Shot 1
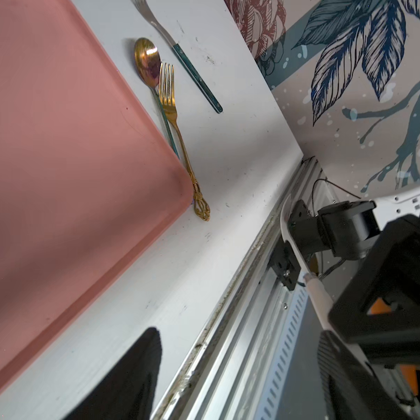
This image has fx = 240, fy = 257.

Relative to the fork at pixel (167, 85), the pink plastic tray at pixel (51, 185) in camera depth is closer.
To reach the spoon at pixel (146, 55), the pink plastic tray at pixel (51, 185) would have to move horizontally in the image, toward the right.
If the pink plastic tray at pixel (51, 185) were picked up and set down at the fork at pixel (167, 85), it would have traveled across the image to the right.
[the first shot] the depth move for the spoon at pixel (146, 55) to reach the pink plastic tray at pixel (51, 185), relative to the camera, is closer
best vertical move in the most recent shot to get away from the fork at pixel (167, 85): down
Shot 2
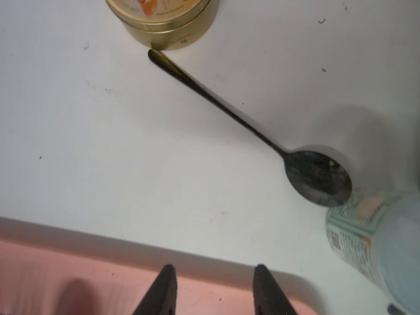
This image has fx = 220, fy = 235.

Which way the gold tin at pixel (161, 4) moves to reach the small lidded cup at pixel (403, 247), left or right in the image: right.
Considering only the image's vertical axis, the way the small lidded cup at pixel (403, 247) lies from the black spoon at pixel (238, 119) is down.
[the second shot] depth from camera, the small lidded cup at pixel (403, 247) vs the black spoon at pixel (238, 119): closer
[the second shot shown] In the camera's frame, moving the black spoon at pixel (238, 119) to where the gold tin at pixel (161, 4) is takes 6.3cm left, 7.9cm up and 2.9cm back.
